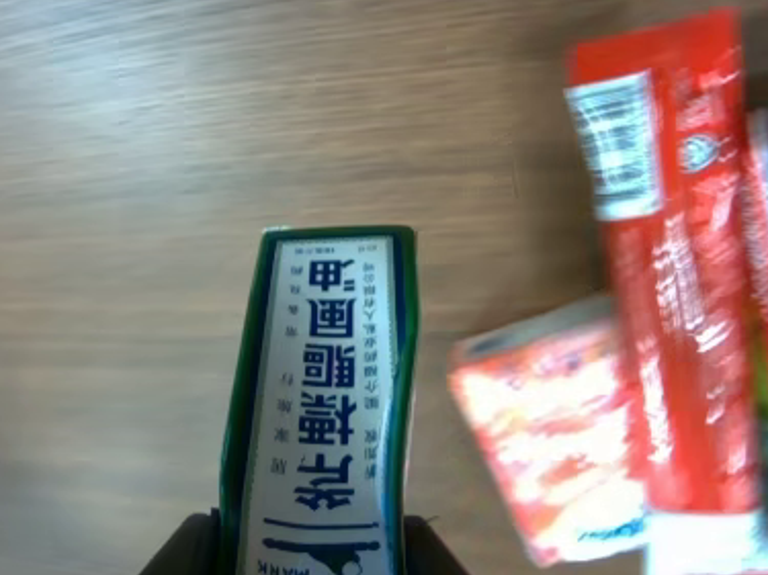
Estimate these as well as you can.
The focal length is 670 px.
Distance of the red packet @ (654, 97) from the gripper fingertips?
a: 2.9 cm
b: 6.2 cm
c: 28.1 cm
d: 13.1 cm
d
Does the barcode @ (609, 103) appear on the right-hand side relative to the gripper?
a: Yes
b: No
a
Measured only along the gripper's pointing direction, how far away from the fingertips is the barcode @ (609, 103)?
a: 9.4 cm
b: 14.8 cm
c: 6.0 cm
a
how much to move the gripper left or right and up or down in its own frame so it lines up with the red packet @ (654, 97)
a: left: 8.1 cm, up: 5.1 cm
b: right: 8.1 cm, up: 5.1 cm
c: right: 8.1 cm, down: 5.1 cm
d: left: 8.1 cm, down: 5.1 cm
b
